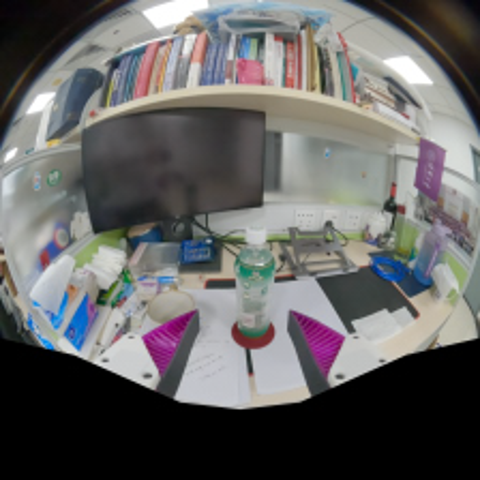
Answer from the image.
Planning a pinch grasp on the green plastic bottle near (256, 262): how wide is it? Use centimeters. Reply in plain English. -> About 5.0 cm.
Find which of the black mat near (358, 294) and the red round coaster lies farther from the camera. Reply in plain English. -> The black mat.
